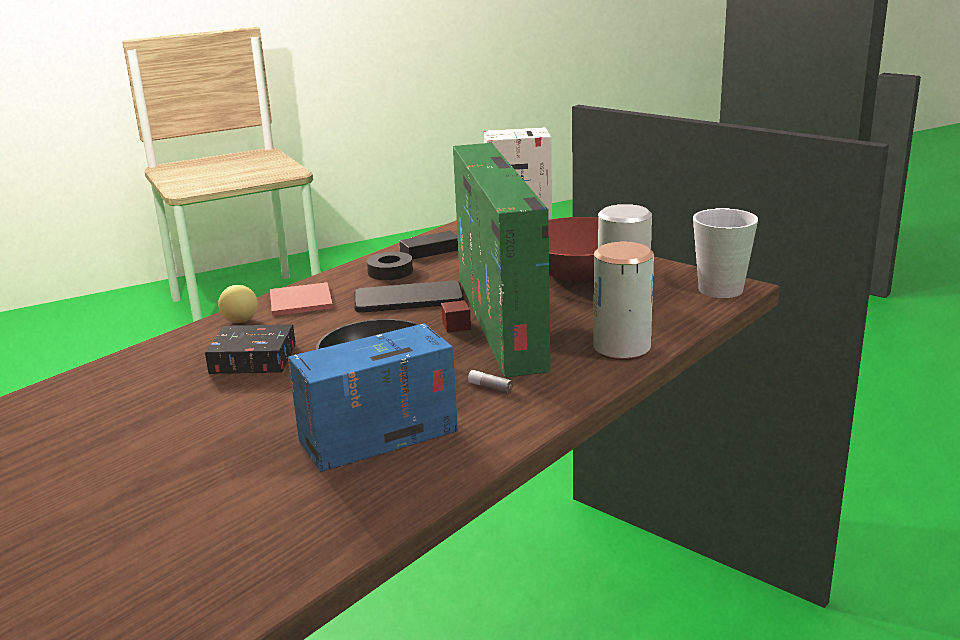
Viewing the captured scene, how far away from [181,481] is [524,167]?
0.714 m

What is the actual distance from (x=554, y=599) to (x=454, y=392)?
1002 millimetres

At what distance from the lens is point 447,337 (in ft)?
3.899

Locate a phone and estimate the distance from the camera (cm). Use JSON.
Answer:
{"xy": [407, 296], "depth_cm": 129.1}

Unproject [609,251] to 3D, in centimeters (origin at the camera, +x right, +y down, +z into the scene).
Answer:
(14.4, -7.6, 108.9)

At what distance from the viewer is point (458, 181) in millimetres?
1263

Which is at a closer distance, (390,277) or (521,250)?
(521,250)

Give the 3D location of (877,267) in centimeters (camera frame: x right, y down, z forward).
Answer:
(123.6, -16.3, 304.6)

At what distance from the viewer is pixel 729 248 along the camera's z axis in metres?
1.228

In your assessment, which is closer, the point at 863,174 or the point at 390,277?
the point at 390,277

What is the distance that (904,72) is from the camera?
4.795m

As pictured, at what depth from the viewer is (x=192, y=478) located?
0.923m

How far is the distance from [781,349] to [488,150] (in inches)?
27.90

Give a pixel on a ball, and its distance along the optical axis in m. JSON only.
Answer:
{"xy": [238, 304], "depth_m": 1.225}

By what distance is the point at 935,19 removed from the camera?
4.767 metres

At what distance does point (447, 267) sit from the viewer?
4.616ft

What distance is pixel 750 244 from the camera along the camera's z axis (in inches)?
48.79

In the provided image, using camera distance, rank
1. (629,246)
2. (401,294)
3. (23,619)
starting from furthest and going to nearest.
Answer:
(401,294), (629,246), (23,619)

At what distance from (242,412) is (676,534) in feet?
3.883
